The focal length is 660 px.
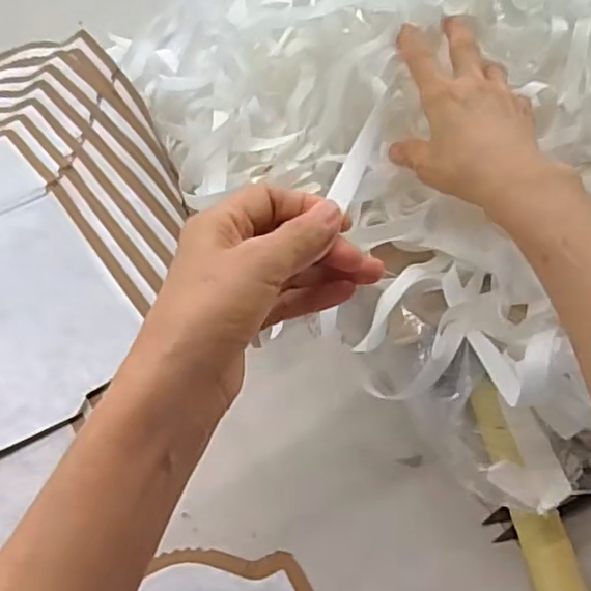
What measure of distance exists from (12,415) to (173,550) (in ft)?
0.448

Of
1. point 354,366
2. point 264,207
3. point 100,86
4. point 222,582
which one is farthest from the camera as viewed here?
point 100,86

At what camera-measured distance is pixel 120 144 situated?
570 millimetres

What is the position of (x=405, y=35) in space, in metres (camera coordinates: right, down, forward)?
(0.075, -0.176, 0.457)

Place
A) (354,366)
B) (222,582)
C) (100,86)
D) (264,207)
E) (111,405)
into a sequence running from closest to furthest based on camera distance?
(111,405), (264,207), (222,582), (354,366), (100,86)

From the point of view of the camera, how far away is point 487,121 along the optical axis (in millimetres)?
393

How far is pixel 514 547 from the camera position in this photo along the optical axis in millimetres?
385

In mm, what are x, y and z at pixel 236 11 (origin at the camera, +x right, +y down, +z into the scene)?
(-48, -232, 547)

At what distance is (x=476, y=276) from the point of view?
1.444 feet

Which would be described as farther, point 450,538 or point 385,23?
point 385,23

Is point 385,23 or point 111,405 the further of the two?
point 385,23

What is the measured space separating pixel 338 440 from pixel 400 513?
0.196ft

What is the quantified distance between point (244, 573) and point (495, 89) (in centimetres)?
33.0

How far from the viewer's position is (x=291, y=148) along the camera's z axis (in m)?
0.494

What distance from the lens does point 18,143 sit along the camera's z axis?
569mm

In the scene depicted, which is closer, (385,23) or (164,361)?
(164,361)

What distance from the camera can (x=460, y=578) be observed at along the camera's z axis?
0.378m

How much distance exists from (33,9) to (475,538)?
0.703 meters

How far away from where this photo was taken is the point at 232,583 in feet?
1.220

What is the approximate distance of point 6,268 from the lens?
483 millimetres

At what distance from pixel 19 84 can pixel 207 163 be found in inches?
10.87

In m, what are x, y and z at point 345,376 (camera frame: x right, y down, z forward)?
(0.035, 0.057, 0.455)

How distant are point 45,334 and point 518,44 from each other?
0.415 metres
